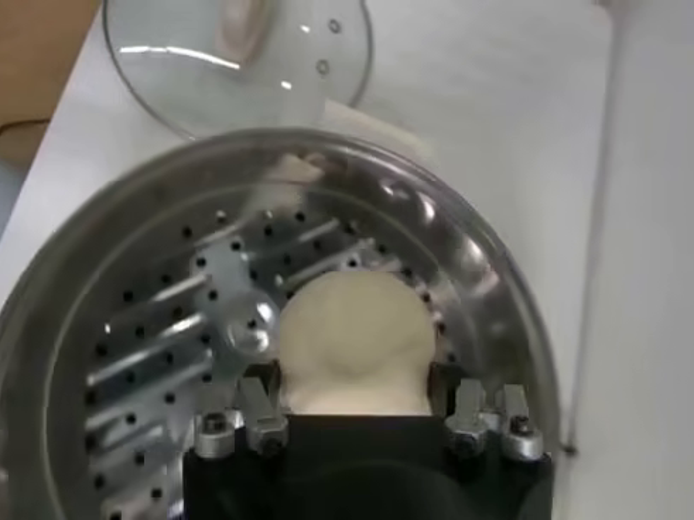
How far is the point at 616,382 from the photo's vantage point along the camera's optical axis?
502 mm

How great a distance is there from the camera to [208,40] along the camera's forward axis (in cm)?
48.9

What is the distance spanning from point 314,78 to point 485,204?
0.242m

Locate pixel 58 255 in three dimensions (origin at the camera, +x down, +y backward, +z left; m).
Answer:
(-0.002, -0.224, 0.143)

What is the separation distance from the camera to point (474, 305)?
0.988 ft

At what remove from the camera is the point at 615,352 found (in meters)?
0.513

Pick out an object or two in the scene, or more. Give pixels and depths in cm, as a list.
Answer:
- baozi (354, 328): 23.1 cm
- perforated tray (143, 353): 28.4 cm

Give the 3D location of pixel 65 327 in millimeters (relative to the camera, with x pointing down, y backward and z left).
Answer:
(38, -256, 160)

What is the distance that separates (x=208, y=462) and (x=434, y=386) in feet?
0.383

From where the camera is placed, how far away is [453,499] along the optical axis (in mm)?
129

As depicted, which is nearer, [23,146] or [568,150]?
[568,150]

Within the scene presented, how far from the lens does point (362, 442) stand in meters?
0.154

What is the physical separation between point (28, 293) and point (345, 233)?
19.2 centimetres

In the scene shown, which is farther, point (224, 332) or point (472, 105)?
point (472, 105)

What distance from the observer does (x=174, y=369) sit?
28.7 cm

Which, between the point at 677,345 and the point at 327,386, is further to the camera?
the point at 677,345

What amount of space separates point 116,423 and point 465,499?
228 millimetres

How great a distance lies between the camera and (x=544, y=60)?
60.9 cm
